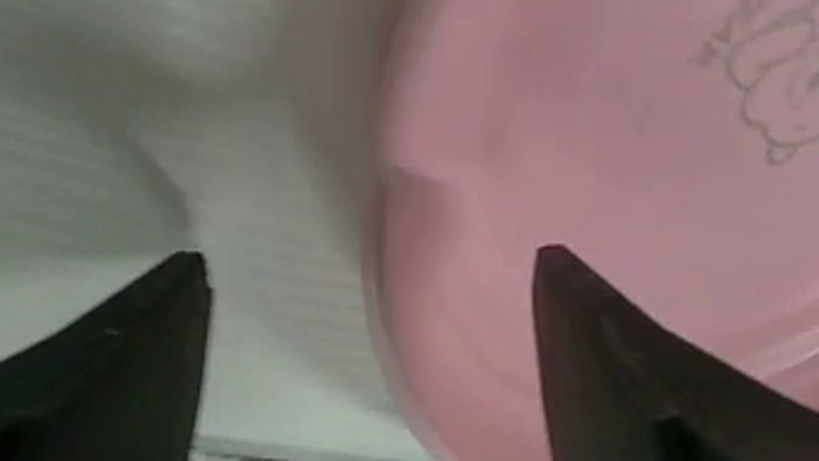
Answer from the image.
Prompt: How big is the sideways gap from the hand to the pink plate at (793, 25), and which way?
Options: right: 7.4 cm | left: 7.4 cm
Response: right: 7.4 cm

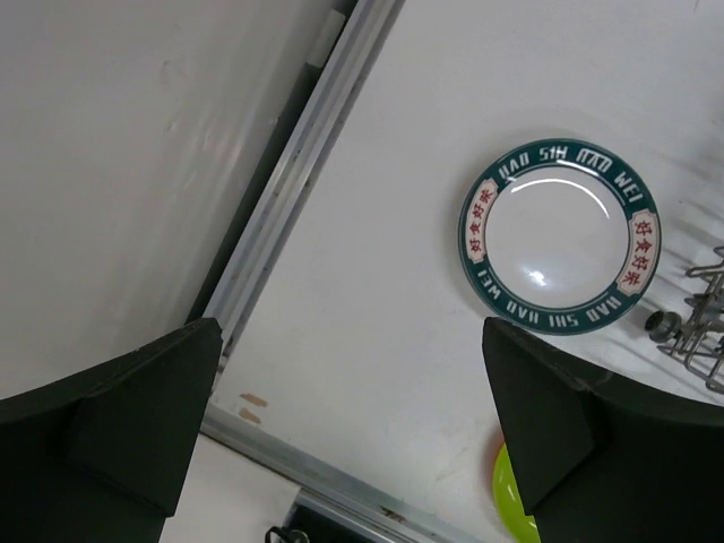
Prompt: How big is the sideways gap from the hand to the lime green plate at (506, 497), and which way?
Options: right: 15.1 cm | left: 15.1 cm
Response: right: 15.1 cm

